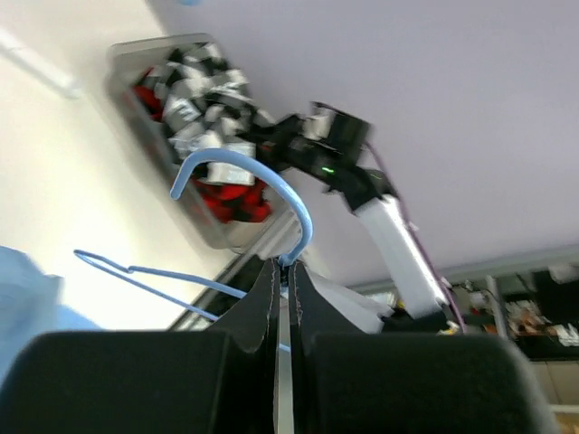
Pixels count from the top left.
Less than 6.3 cm between the lens and the point at (173, 412)?
Yes.
Measure the point at (431, 66) to the point at (249, 142), straight line.
~38.8 cm.
Need depth of the point at (110, 55) from the camera.
~56.3 cm.
How much further away from here is the point at (232, 14) than the point at (249, 142)?
~19.4 cm.
What distance separates the point at (456, 258) from the camera?
~84.5 cm.
For this image, is the point at (431, 66) less than 30 cm away from the camera?
No.
In this picture, how far from the camera is the point at (191, 181)?
~62.1 cm.
